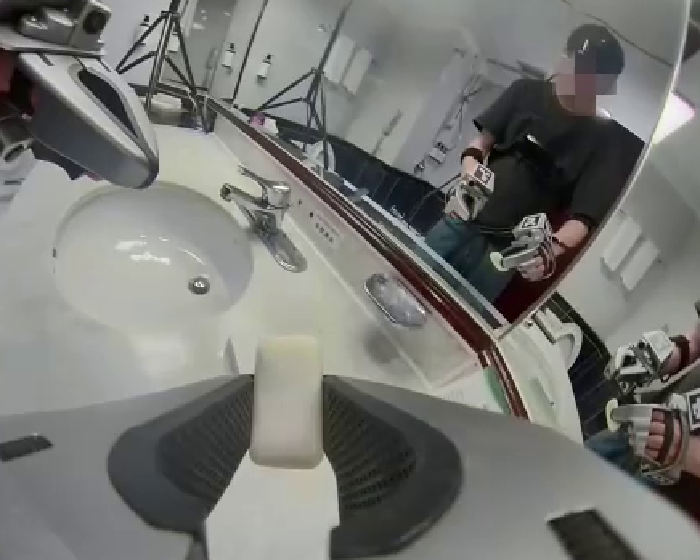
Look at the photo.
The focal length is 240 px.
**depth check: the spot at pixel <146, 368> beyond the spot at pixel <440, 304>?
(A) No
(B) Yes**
(A) No

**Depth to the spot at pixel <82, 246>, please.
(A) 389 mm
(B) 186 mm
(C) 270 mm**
(C) 270 mm

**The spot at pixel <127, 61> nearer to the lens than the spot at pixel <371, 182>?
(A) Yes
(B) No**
(A) Yes

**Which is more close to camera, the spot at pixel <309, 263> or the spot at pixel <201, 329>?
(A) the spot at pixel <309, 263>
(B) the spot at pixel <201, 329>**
(B) the spot at pixel <201, 329>

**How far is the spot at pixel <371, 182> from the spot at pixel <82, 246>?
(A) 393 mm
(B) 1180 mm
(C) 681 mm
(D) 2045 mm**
(D) 2045 mm

